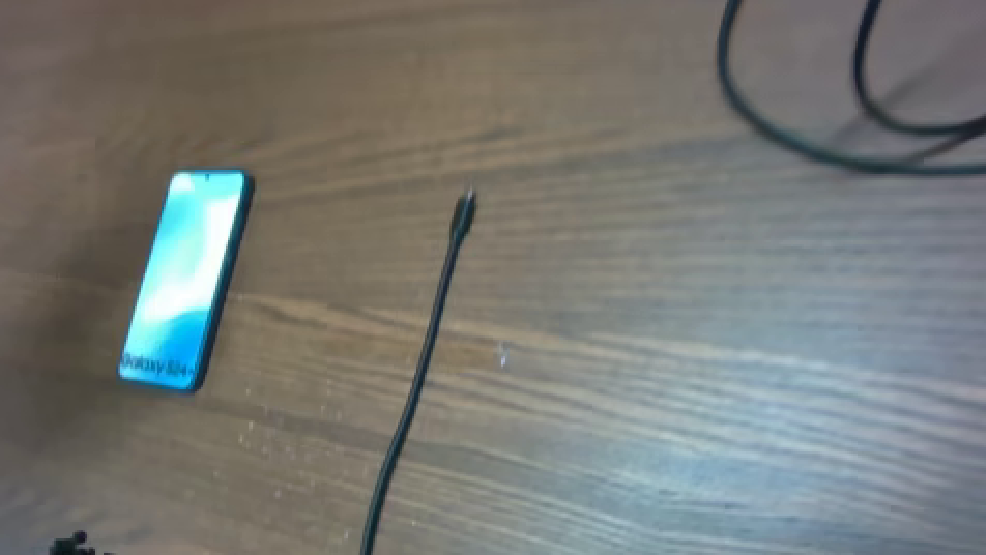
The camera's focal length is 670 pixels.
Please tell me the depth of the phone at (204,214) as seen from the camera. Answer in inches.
The camera is separated from the phone at (204,214) by 18.7 in.
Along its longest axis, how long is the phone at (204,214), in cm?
Along its longest axis, the phone at (204,214) measures 15.9 cm.
